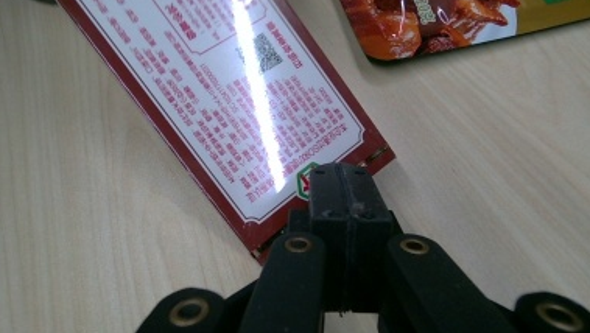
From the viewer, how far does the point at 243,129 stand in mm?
104

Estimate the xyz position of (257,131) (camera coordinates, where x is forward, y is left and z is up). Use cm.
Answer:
(10.5, 1.2, 1.1)

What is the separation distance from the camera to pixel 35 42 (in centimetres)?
19.7

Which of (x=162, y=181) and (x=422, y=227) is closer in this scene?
(x=422, y=227)

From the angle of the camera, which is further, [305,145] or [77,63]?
[77,63]

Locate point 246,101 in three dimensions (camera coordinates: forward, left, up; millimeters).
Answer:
(105, 15, 20)

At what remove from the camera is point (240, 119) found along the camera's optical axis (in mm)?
104

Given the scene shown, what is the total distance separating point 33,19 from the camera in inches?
8.15

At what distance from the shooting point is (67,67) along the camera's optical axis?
0.186 meters

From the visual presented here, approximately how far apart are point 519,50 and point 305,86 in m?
0.116

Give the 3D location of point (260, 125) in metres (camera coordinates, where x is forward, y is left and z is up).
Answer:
(0.106, 0.011, 0.013)

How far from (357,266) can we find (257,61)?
68 millimetres

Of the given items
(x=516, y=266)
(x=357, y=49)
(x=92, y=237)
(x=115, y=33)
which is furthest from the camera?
(x=357, y=49)

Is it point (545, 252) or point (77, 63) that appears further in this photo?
point (77, 63)

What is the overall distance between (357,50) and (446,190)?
8.2cm

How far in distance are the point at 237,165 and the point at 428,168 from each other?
0.259 feet

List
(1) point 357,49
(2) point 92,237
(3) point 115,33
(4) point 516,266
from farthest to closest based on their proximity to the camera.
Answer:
(1) point 357,49 > (2) point 92,237 > (4) point 516,266 > (3) point 115,33

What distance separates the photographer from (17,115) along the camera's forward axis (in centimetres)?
17.5

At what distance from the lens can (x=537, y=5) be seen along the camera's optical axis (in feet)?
0.523

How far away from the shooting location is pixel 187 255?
13.4cm

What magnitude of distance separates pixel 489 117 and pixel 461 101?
1.3 centimetres

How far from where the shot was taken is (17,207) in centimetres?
15.2

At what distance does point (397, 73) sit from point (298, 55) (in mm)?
70
